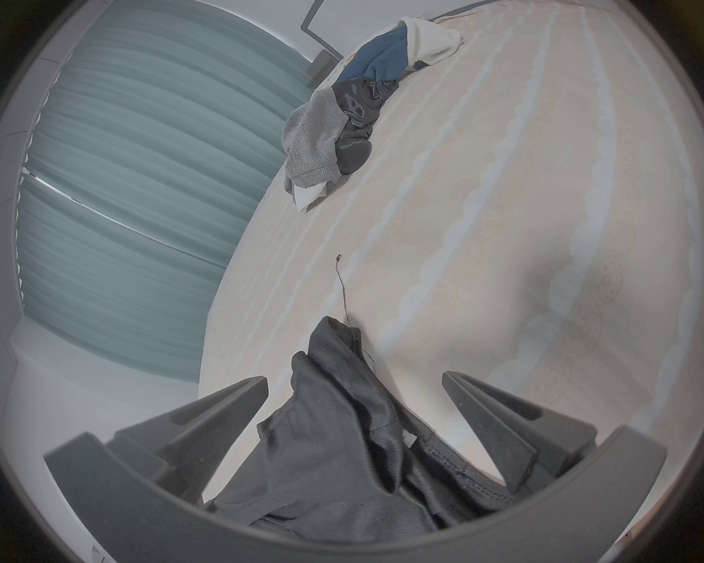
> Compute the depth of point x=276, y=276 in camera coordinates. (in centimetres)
34.0 cm
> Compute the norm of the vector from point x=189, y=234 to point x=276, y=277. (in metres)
1.371 m
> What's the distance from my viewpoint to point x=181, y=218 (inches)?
41.9 in
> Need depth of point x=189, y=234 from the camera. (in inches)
45.0 in
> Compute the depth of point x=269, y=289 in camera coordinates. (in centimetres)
34.8 cm
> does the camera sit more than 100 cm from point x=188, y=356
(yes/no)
Yes
